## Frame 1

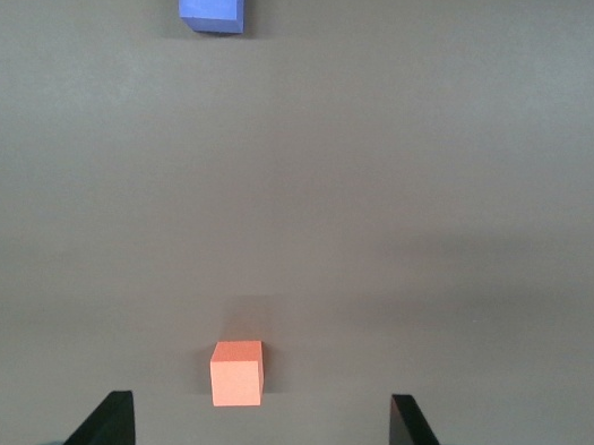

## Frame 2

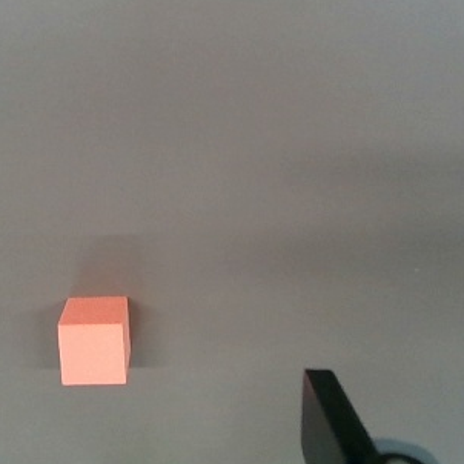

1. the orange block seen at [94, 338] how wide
2.6 inches
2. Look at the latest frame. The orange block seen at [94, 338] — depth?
21.6 inches
